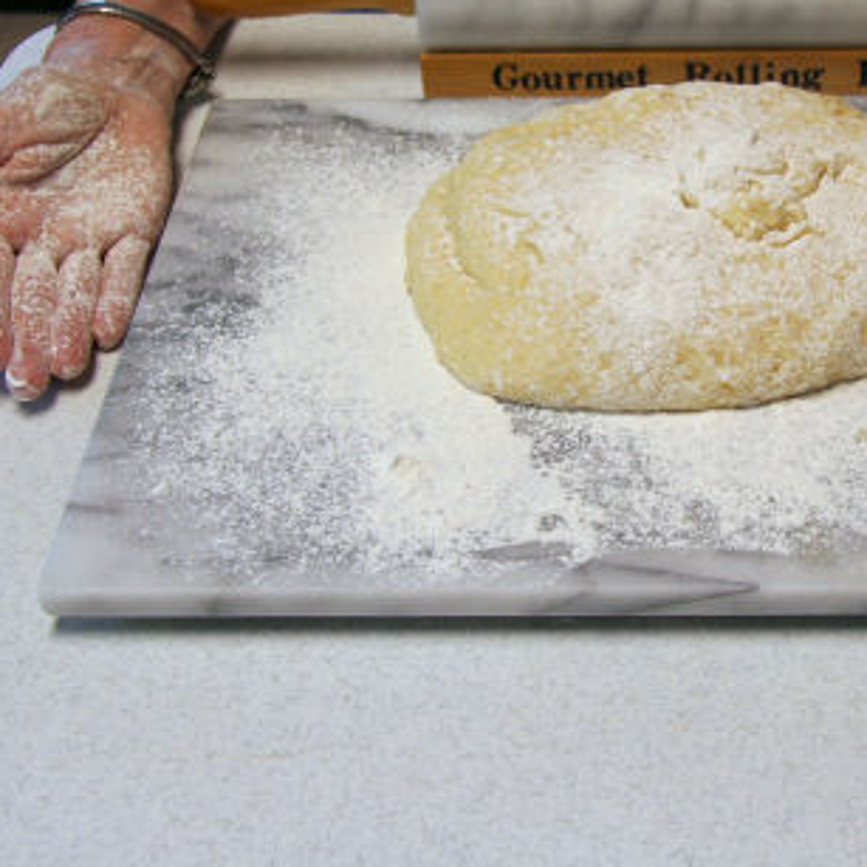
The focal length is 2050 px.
- Looking at this picture, how long is the beaded bracelet @ (153, 29) (m)? Number only.
= 0.067
